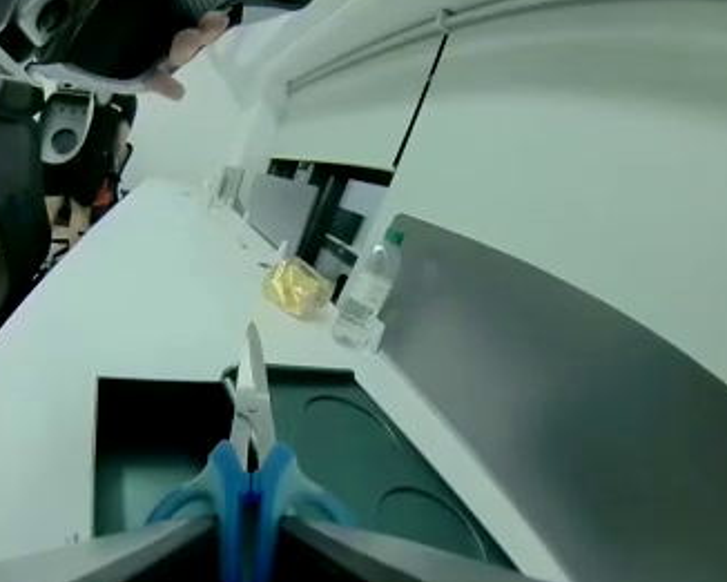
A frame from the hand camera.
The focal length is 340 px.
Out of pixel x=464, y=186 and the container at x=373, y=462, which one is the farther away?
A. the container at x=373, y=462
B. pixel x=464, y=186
B. pixel x=464, y=186

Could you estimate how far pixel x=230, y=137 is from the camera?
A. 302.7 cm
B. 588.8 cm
A. 302.7 cm

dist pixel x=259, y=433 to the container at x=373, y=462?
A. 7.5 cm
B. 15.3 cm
B. 15.3 cm

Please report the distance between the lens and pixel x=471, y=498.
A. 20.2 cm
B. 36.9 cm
B. 36.9 cm

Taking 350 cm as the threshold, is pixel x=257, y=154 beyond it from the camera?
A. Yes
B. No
B. No

